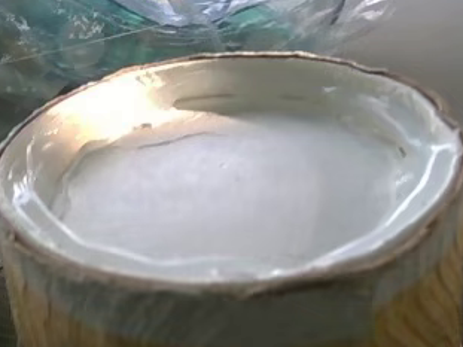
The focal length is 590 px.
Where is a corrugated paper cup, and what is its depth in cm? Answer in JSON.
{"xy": [230, 236], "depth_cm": 6.8}
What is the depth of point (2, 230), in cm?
6.5
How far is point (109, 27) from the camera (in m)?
0.237
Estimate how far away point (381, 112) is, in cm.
8.1
